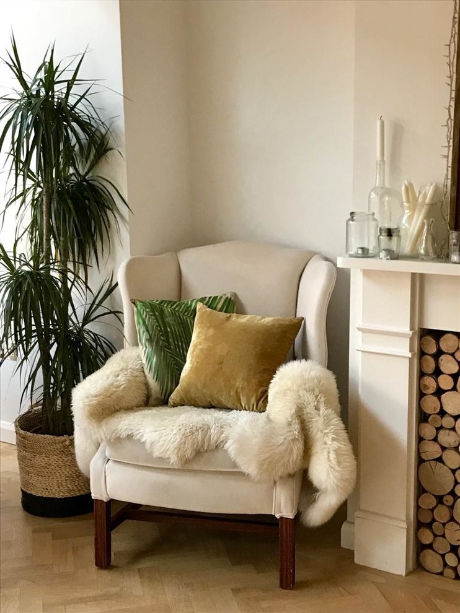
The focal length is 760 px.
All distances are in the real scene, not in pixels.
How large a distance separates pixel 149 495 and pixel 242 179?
1444mm

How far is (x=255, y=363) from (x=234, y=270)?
0.54 m

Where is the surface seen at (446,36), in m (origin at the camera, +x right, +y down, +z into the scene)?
(0.66, -0.83, 2.34)

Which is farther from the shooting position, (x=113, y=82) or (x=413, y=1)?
(x=113, y=82)

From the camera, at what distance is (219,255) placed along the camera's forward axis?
3066 millimetres

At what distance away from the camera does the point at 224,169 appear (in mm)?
3311

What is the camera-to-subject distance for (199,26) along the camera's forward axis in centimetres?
324

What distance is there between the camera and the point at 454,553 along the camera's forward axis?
253 cm

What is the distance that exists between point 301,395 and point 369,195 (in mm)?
706

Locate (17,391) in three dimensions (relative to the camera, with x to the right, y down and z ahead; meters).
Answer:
(-1.03, 0.41, 3.70)

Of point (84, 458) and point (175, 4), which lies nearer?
point (84, 458)

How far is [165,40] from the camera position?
3.18 m

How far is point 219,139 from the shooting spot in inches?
130

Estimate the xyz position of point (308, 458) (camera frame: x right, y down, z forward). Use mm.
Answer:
(243, 471, 2365)

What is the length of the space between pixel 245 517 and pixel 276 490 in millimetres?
691

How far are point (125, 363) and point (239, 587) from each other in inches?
33.9

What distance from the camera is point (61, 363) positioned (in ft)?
9.42

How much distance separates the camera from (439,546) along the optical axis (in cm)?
254

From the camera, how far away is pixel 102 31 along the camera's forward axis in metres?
3.01

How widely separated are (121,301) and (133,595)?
1.22 m
